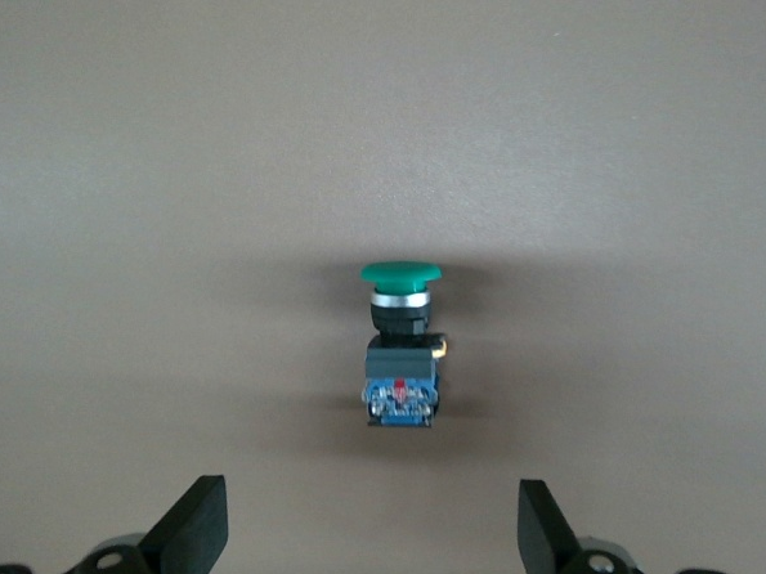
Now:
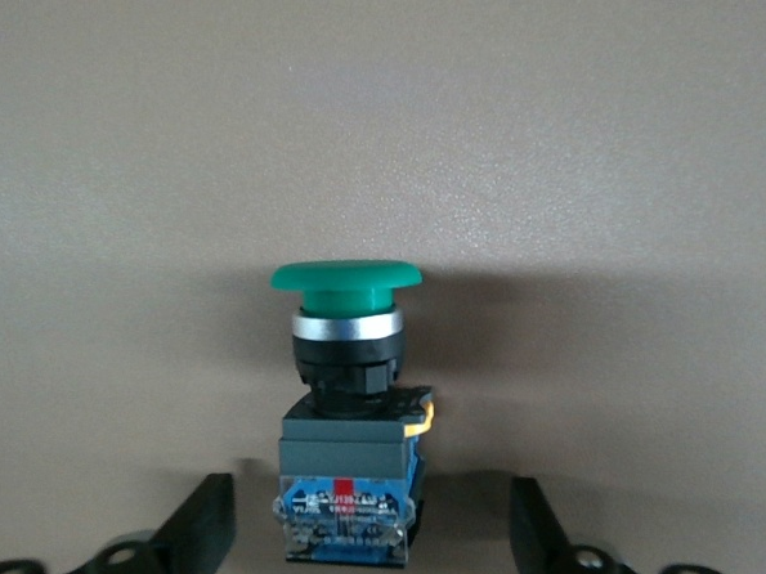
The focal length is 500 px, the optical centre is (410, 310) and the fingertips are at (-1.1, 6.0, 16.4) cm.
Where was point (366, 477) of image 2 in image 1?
[411, 378]
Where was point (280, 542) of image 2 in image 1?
[363, 415]
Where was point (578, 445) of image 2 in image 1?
[540, 371]
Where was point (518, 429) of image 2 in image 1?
[497, 357]
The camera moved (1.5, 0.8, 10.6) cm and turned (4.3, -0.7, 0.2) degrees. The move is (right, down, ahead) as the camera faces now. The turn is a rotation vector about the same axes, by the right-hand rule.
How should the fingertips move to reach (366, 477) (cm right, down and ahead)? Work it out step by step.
In image 1: (411, 378)
Lens distortion: small
With the camera's turn undone = (411, 378) rotated by (-4.3, 0.7, -0.2) degrees = (417, 417)
Disparity in y = 417 - 477 = -60 px
Pixels from centre = 417 - 310 = 107 px
Depth = (focal length × move down - pixels from centre × move ahead) / disparity = (500 × 0.8 - 107 × 10.6) / (-60) = (400 - 1134.2) / (-60) = -734.2 / (-60) = 12.2 cm
Right of the camera = (x - centre x) × depth / focal length = (366 - 410) × 12.2 / 500 = -1.1 cm
Down from the camera = (y - centre y) × depth / focal length = (477 - 310) × 12.2 / 500 = 4.1 cm
From the fingertips = (right, down, depth) - fingertips = (-1.1, 4.1, 12.2) - (-1.1, 6.0, 16.4) = (0.0, -1.9, -4.2) cm
Between the fingers? no
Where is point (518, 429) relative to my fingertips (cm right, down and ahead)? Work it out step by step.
In image 1: (497, 357)
Lens distortion: small
With the camera's turn undone = (497, 357) rotated by (-4.3, 0.7, -0.2) degrees = (504, 395)
Disparity in y = 395 - 429 = -34 px
Pixels from centre = 395 - 310 = 85 px
Depth = (focal length × move down - pixels from centre × move ahead) / disparity = (500 × 0.8 - 85 × 10.6) / (-34) = (400 - 901) / (-34) = -501 / (-34) = 14.7 cm
Right of the camera = (x - centre x) × depth / focal length = (518 - 410) × 14.7 / 500 = 3.2 cm
Down from the camera = (y - centre y) × depth / focal length = (429 - 310) × 14.7 / 500 = 3.5 cm
From the fingertips = (right, down, depth) - fingertips = (3.2, 3.5, 14.7) - (-1.1, 6.0, 16.4) = (4.3, -2.5, -1.7) cm
Between the fingers? no
